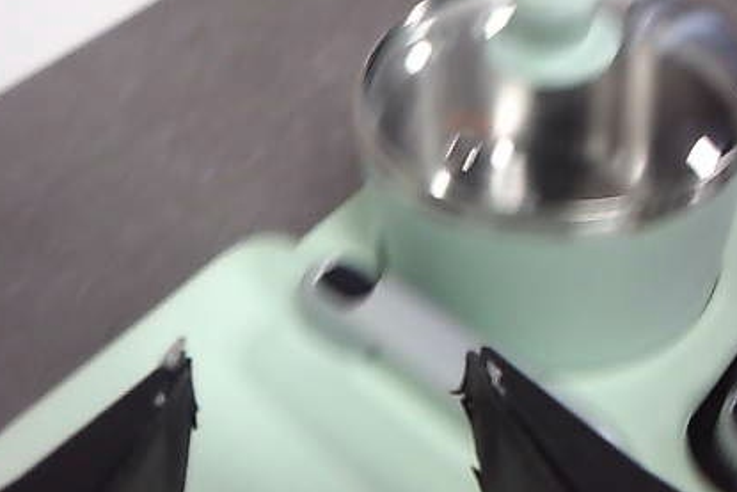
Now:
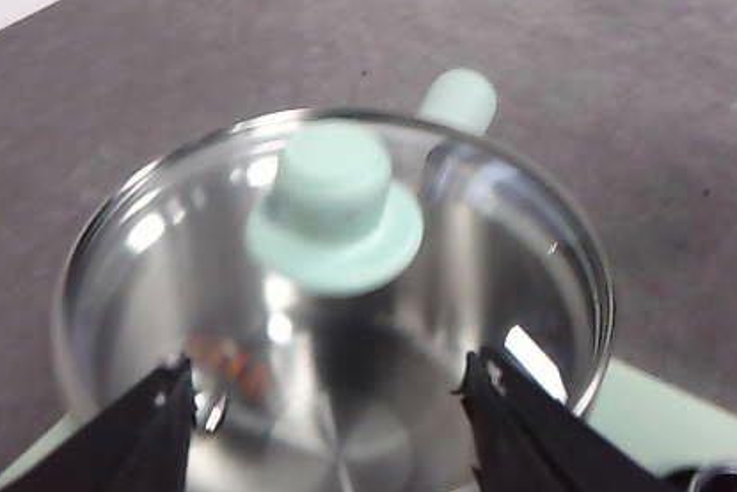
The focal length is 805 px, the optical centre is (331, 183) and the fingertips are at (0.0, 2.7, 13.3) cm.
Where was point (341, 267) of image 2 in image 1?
[557, 65]
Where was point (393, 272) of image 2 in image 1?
[594, 72]
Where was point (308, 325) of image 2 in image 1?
[524, 148]
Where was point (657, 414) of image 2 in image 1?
out of view
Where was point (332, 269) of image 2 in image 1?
[551, 66]
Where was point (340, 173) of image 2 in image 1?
out of view
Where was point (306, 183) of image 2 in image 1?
[536, 6]
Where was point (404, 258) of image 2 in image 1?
[603, 61]
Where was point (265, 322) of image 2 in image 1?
[494, 146]
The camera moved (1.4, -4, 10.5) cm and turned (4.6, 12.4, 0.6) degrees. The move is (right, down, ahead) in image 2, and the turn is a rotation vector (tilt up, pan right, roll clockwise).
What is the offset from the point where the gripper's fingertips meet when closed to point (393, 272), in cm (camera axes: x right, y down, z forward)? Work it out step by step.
Same point in image 1: (594, 72)
Lens distortion: small
Corrected for the turn = (594, 72) rotated by (-4.6, -12.4, -0.6) degrees = (409, 139)
Parallax in y = 139 - 272 = -133 px
Pixels from centre = 139 - 183 = -44 px
Depth = (focal length * move down - pixels from centre * move ahead) / parallax = (805 * (-4) - (-44) * 10.5) / (-133) = (-3220 - (-462)) / (-133) = -2758 / (-133) = 20.7 cm
Right of the camera = (x - centre x) * depth / focal length = (393 - 331) * 20.7 / 805 = 1.6 cm
Down from the camera = (y - centre y) * depth / focal length = (272 - 183) * 20.7 / 805 = 2.3 cm
From the fingertips = (right, down, depth) - fingertips = (1.6, 2.3, 20.7) - (0.0, 2.7, 13.3) = (1.6, -0.4, 7.4) cm
Would closing now pinch that exact spot? no
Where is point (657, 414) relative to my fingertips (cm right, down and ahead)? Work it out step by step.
Same point in image 1: out of view, so can't triangulate
Depth ~ 30.1 cm
Right of the camera = (x - centre x) * depth / focal length = (657 - 331) * 30.1 / 805 = 12.2 cm
Down from the camera = (y - centre y) * depth / focal length = (414 - 183) * 30.1 / 805 = 8.6 cm
From the fingertips = (right, down, depth) - fingertips = (12.2, 8.6, 30.1) - (0.0, 2.7, 13.3) = (12.2, 5.9, 16.8) cm
Would closing now pinch that exact spot? no
